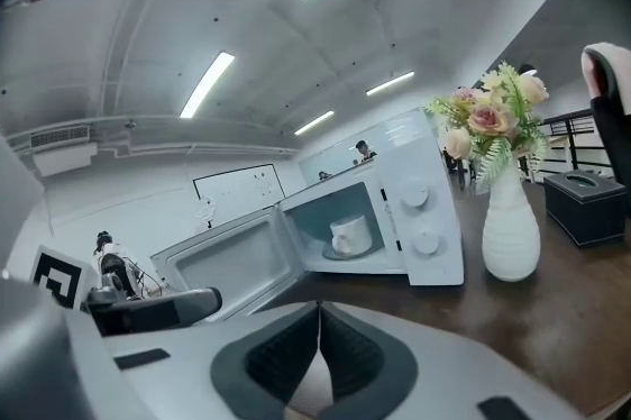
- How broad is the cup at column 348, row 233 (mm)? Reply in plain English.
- The physical width of the cup at column 348, row 233 comes out to 101mm.
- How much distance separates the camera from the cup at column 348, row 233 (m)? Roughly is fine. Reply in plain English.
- The cup at column 348, row 233 is at a depth of 0.41m.
